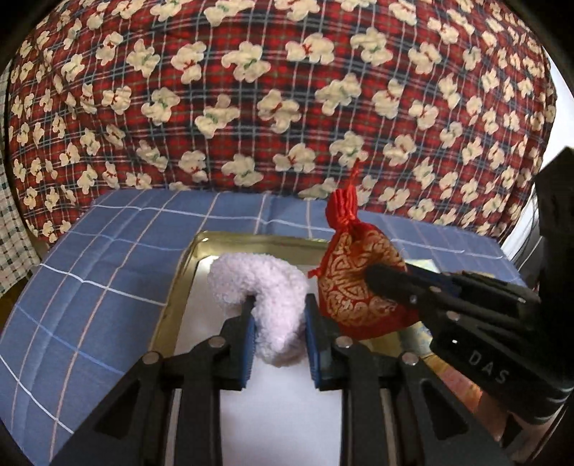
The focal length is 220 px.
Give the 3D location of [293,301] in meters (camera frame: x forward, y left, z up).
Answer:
(0.102, -0.006, -0.027)

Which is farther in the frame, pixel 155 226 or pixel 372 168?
pixel 372 168

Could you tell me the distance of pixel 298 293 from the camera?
10.8cm

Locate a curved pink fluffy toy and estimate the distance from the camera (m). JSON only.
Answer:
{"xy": [265, 297], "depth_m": 0.100}

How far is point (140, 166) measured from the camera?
14.89 inches

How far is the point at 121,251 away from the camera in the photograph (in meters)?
0.259

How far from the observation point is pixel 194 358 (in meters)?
0.068

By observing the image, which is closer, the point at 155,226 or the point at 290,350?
the point at 290,350

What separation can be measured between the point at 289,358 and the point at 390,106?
41.0 cm

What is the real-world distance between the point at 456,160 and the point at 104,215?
0.767m

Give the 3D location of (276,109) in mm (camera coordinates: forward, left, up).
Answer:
(306, 7, 220)

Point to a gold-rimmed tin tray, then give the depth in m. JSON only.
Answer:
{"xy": [179, 283], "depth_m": 0.191}

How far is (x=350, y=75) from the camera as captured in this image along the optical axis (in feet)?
0.859

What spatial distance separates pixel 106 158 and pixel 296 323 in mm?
536

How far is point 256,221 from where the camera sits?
0.357 meters

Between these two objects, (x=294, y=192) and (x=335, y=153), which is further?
(x=294, y=192)

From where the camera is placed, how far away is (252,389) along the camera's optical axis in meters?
0.155

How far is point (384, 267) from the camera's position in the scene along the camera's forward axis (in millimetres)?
123

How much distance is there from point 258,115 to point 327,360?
0.354 metres
